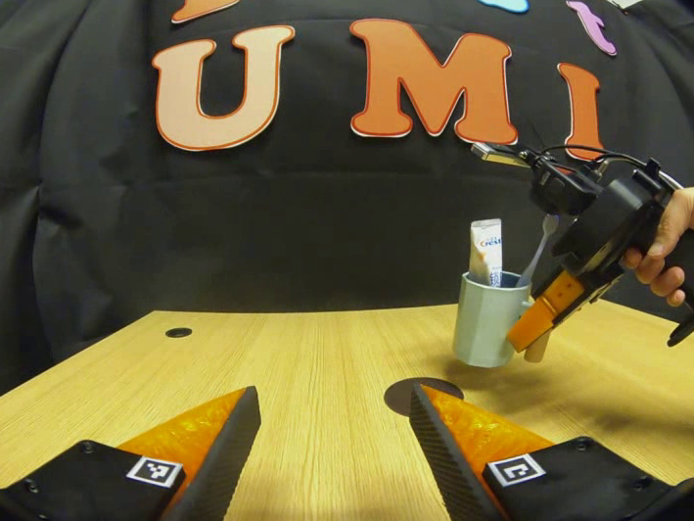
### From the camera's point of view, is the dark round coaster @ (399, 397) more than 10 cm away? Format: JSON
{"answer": true}

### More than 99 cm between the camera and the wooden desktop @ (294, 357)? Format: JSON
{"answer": false}

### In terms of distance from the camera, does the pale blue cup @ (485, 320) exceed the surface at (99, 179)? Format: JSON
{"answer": false}

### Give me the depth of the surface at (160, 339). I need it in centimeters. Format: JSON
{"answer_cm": 44.6}

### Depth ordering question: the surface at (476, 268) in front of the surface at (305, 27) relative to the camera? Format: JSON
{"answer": true}

